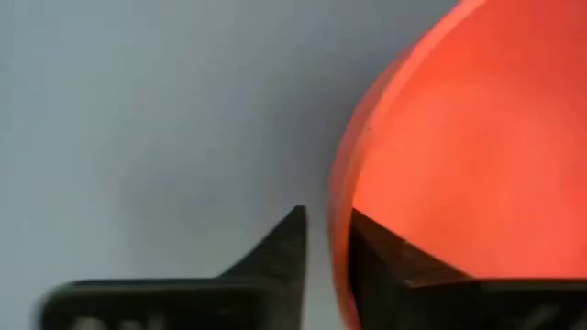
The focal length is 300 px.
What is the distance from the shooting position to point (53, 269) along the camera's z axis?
0.445ft

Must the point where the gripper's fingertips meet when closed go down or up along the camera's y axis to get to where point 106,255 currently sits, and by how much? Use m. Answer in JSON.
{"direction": "down", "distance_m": 0.023}

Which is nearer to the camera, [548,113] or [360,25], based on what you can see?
[548,113]

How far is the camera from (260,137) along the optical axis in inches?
5.69

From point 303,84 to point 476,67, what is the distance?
0.235 feet

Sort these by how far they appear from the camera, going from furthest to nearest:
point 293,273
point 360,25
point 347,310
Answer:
point 360,25 → point 347,310 → point 293,273

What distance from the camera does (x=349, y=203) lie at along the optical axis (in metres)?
0.080

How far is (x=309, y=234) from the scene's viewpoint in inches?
6.34

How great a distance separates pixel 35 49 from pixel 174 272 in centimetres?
11.3

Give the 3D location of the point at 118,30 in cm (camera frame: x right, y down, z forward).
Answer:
(-7.2, -5.6, 11.9)

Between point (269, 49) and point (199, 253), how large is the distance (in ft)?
0.345

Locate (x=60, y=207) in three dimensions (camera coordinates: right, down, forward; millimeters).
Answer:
(-105, 18, 131)

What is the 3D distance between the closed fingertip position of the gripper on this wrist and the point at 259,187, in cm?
5.1

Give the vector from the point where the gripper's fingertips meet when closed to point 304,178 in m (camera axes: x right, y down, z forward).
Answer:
(-0.006, -0.014, 0.045)

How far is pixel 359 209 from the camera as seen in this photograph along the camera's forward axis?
10.5cm

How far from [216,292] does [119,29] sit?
127mm

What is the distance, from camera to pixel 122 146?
0.433ft

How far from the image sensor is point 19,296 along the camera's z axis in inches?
5.28

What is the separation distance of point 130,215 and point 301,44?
0.372 ft

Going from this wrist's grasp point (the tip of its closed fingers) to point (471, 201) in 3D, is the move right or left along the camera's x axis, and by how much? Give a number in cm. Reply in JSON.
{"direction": "right", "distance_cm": 6.4}

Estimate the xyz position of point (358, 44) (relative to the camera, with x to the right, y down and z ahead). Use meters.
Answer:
(0.030, -0.060, 0.143)

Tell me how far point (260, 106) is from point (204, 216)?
0.061m

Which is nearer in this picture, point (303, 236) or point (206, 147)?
point (303, 236)

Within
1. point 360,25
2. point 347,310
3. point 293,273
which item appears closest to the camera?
point 293,273

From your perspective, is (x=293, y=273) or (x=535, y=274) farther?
(x=535, y=274)

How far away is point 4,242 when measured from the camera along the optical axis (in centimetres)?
12.8

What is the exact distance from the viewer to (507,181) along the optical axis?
0.406 feet
